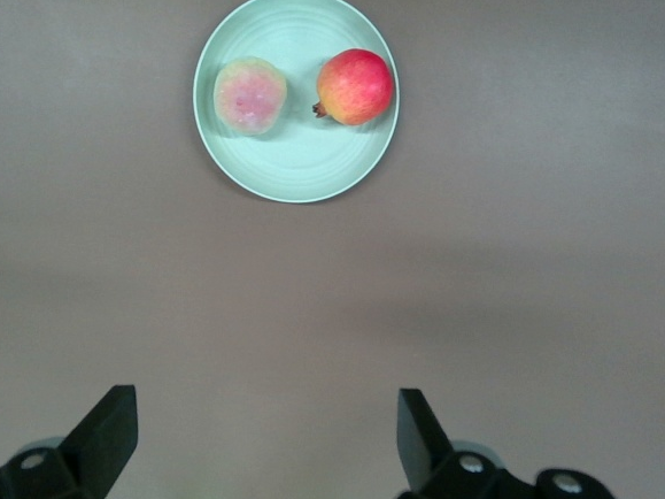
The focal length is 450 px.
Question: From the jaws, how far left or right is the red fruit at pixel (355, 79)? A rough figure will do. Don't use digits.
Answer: Seven centimetres to the right.

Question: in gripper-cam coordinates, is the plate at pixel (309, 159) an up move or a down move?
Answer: Up.

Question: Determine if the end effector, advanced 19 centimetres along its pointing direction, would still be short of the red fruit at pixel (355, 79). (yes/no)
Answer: Yes.

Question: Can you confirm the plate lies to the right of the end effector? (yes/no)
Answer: Yes.

